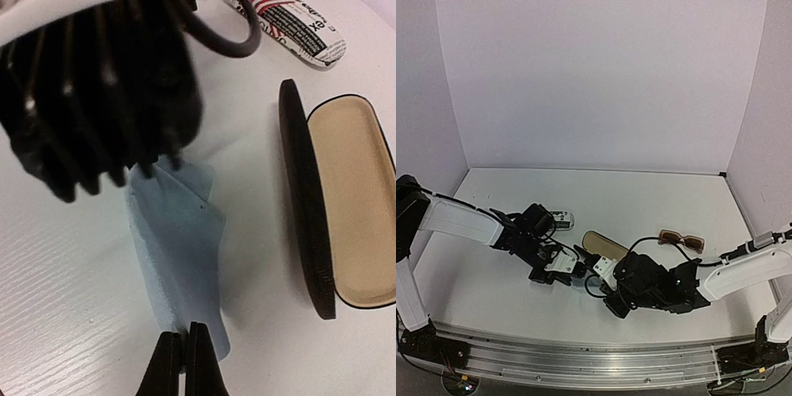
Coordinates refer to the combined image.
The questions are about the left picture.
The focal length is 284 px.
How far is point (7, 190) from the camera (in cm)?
17.1
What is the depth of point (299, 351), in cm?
15.5
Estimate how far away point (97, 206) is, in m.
0.175
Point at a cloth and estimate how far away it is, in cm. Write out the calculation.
Pixel: (180, 247)
Endpoints: (142, 271), (219, 252)
Apparent span = sqrt((219 - 142)**2 + (271 - 252)**2) = 79 px
Physical span ~ 4.9 cm
Distance = focal length * physical span / apparent span = 284 * 4.9 / 79 = 17.6 cm
